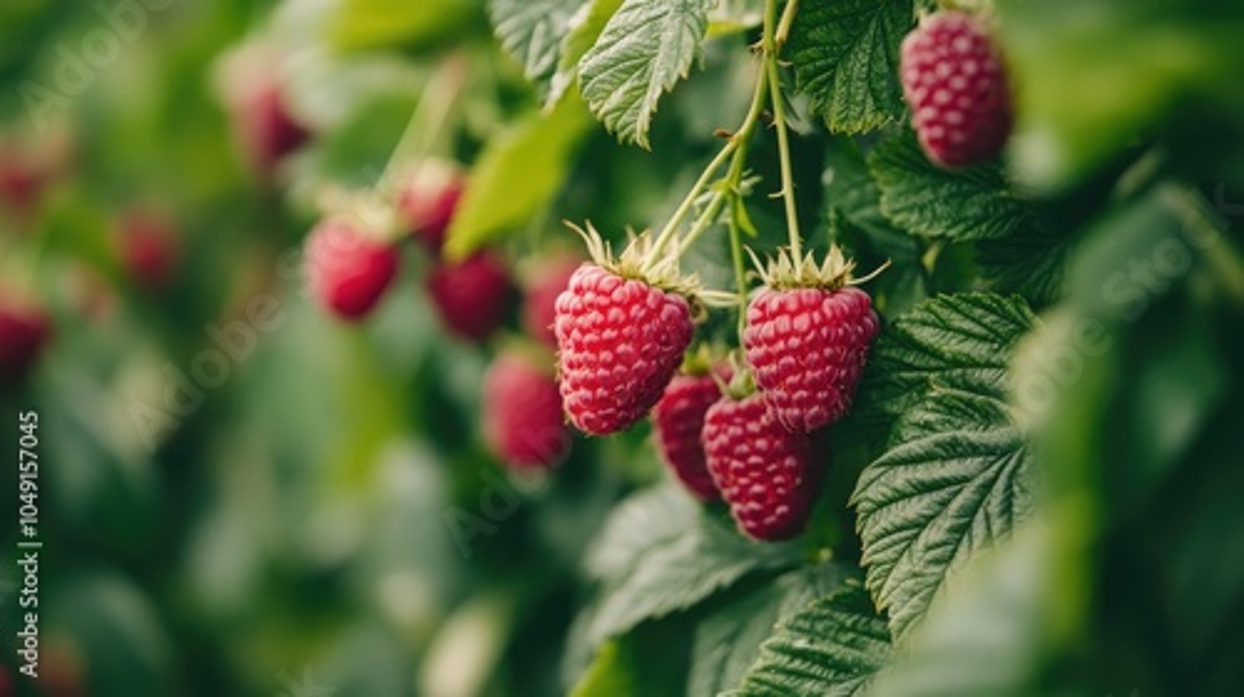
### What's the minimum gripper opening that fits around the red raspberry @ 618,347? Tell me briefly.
I'd put it at 1.8 cm.

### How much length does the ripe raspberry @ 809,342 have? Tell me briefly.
Roughly 2.6 cm at its longest.

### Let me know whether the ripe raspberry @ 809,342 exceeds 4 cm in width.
No.

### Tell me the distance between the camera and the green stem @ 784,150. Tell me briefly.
I'd say 32.2 cm.

